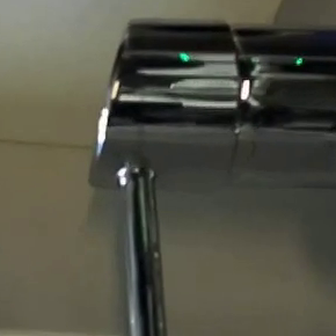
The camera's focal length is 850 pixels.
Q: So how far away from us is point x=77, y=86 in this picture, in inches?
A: I'd say 12.0 in.
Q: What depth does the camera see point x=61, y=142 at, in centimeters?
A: Estimated at 31.5 cm.
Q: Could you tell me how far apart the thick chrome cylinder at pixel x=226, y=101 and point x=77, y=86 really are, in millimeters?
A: Estimated: 88 mm.
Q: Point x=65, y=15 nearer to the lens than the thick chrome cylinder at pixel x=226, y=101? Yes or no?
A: No
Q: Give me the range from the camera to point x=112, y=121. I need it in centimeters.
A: Approximately 23.0 cm.
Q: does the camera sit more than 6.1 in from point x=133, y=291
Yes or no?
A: Yes
